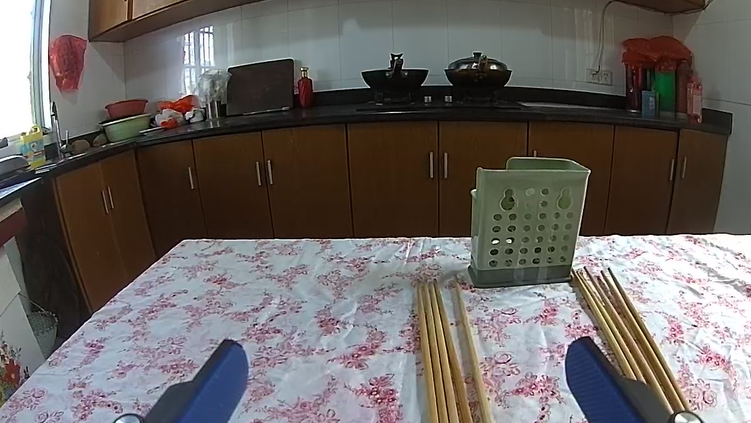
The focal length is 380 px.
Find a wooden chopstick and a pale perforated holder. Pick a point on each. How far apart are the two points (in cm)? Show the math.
Wooden chopstick: at (464, 315), depth ~ 38.5 cm
Pale perforated holder: at (527, 205), depth ~ 41.5 cm
Gap in the image plane ~ 13.8 cm
Depth gap = 41.5 - 38.5 = 3.0 cm
Distance = sqrt(gap in the image plane**2 + depth gap**2) = sqrt(13.8**2 + 3.0**2) = 14.1 cm
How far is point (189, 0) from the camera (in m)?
1.504
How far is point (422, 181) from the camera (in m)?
1.616
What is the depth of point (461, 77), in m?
1.665
